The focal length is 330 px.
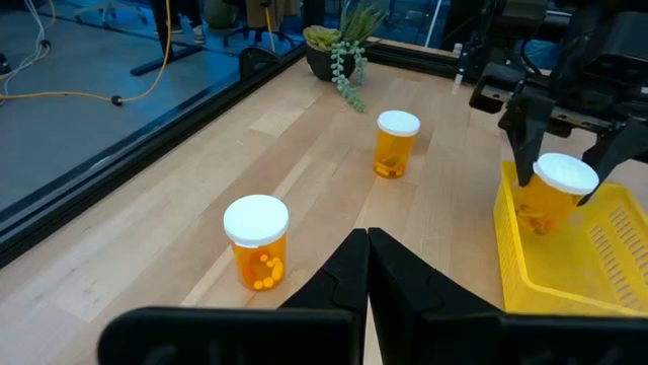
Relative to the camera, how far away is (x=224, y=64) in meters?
2.909

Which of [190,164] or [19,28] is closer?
[190,164]

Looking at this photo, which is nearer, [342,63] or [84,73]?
[342,63]

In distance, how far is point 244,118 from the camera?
0.473 m

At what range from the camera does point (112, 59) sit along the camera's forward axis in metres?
2.825

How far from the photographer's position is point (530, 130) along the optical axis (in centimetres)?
29.3

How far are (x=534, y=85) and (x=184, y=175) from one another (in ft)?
1.207

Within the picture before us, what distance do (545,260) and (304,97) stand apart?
1.307 ft

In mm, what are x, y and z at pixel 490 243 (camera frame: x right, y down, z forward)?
(160, 57, 320)

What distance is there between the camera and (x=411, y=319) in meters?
0.059

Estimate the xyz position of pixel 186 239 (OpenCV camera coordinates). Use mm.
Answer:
(-128, 49, 298)

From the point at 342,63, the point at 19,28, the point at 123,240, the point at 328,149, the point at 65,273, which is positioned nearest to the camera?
the point at 65,273

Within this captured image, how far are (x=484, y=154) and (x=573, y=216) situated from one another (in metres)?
0.138

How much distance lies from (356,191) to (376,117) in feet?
0.599

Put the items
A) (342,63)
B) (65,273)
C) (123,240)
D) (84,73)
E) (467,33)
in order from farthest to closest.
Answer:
(84,73) → (467,33) → (342,63) → (123,240) → (65,273)

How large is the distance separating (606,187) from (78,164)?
211.6 cm

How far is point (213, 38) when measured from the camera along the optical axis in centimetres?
342.9

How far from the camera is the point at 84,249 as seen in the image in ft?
0.921

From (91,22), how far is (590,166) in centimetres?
459.1

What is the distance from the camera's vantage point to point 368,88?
58.6cm

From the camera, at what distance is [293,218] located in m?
0.328

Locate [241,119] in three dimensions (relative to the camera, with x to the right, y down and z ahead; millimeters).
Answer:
(-123, -96, 470)

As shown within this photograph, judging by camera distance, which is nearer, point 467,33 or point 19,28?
point 467,33
